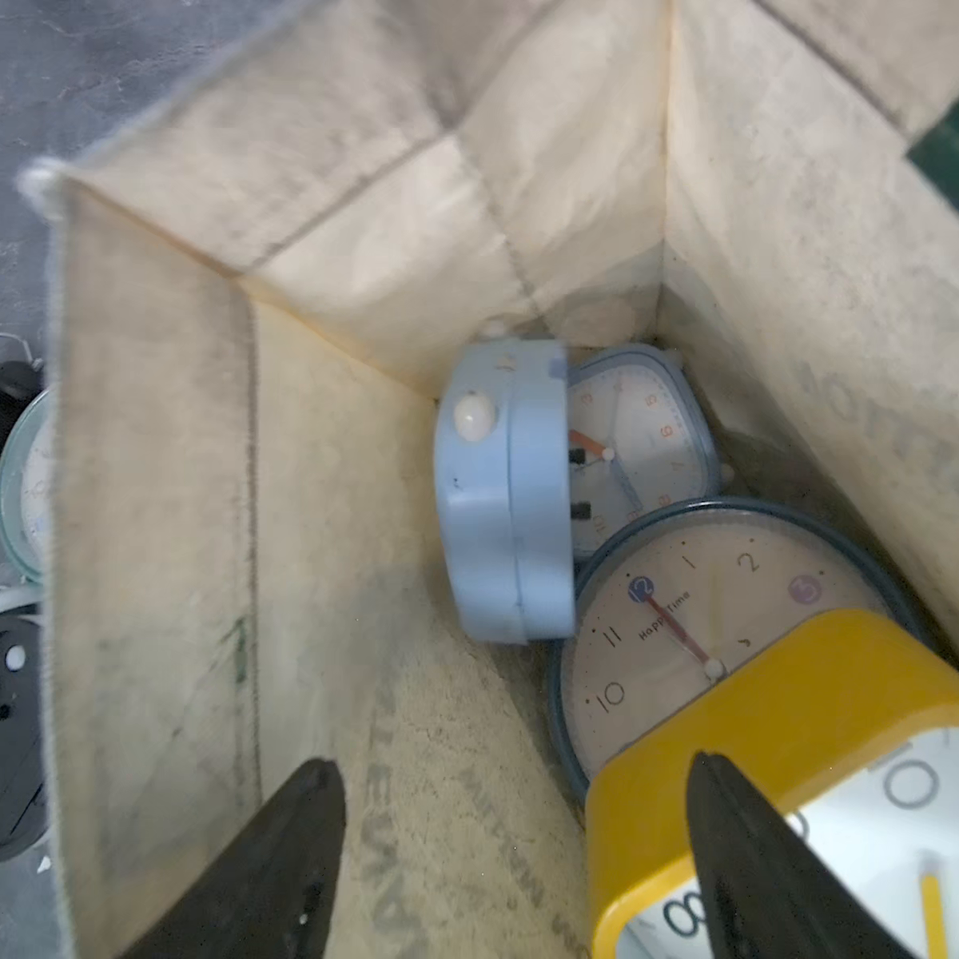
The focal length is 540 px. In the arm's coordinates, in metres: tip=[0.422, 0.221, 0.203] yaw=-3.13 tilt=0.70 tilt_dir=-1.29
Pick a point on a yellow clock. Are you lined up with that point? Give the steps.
Yellow clock: at (921, 790)
Where the gripper would land if lowered vertically: (580, 685)
Gap right in the picture: about 0.077 m
Gap up in the picture: about -0.005 m
Picture right, in the arm's axes = (cos(yaw), sin(yaw)) = (cos(-3.13), sin(-3.13)) = (-1.000, -0.012)
Picture up, in the arm's axes = (-sin(yaw), cos(yaw)) = (0.012, -1.000)
Move = gap right * picture right + gap up * picture up = 0.077 * (-1.000, -0.012) + (-0.005) * (0.012, -1.000) = (-0.077, 0.004) m
New position = tip + move = (0.422, 0.221) + (-0.077, 0.004) = (0.345, 0.225) m
Length of the move = sqrt((-0.077)^2 + 0.004^2) = 0.077 m
Lined up (within 0.02 m)? 0.077 >= 0.02, so no
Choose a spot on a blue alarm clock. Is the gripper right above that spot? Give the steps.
Blue alarm clock: at (505, 457)
Where the gripper would land if lowered vertically: (580, 685)
Gap right in the picture: about -0.012 m
Gap up in the picture: about 0.066 m
Picture right, in the arm's axes = (cos(yaw), sin(yaw)) = (cos(-3.13), sin(-3.13)) = (-1.000, -0.012)
Picture up, in the arm's axes = (-sin(yaw), cos(yaw)) = (0.012, -1.000)
Move = gap right * picture right + gap up * picture up = -0.012 * (-1.000, -0.012) + 0.066 * (0.012, -1.000) = (0.013, -0.066) m
New position = tip + move = (0.422, 0.221) + (0.013, -0.066) = (0.435, 0.155) m
Length of the move = sqrt(0.013^2 + (-0.066)^2) = 0.067 m
Lined up (within 0.02 m)? 0.067 >= 0.02, so no
